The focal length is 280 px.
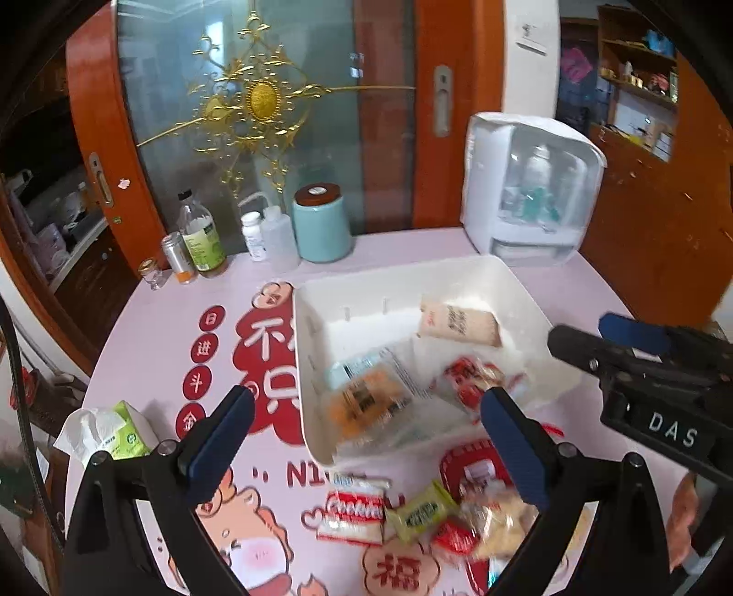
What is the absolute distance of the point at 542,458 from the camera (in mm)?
62

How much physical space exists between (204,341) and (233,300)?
0.103m

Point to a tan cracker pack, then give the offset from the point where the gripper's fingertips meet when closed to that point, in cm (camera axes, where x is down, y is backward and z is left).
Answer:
(458, 326), offset (-1.2, -27.3, -14.1)

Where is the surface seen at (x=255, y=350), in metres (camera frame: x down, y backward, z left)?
(0.061, -0.408, 0.167)

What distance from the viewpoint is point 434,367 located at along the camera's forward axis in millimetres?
371

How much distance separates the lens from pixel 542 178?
408 millimetres

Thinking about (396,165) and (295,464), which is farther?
(396,165)

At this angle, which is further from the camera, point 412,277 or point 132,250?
point 132,250

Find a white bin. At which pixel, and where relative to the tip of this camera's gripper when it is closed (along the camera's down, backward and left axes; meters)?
(316, 427), offset (0.081, -0.131, 0.047)

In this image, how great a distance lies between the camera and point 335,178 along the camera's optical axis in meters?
0.560

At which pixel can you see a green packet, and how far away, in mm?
(419,504), 239 mm

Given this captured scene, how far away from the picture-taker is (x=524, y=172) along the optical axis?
39.9 centimetres

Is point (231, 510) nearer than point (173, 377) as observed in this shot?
Yes

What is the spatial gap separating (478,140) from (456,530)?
1.900 ft

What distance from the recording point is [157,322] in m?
0.459

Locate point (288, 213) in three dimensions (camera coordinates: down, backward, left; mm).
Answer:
(-207, -564, 163)

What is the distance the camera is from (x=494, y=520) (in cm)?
19.5

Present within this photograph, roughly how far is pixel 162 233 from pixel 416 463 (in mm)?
689

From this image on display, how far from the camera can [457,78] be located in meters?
0.391

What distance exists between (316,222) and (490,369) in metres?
0.373

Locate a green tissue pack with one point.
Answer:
(110, 436)
